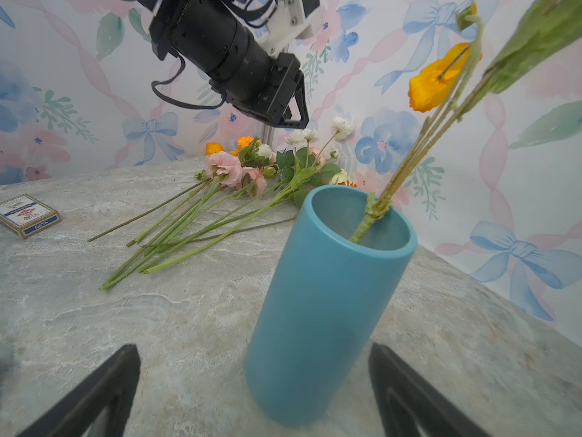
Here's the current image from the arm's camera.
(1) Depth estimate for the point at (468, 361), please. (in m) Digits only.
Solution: 0.370
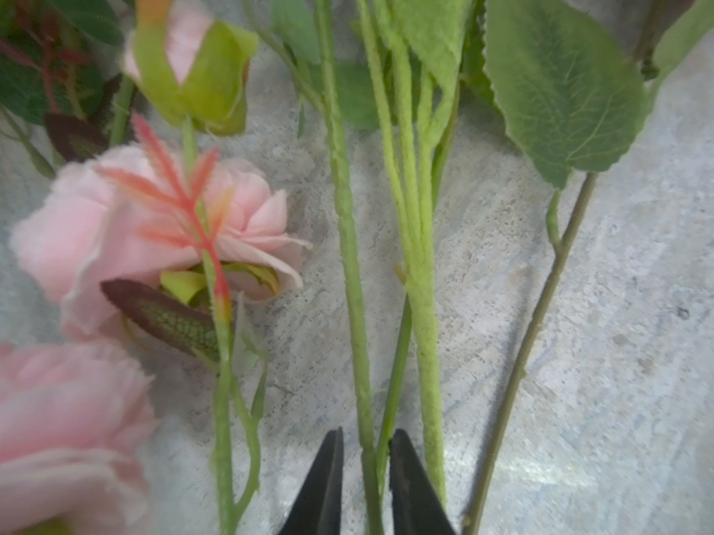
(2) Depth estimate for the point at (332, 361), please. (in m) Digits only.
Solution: 0.120
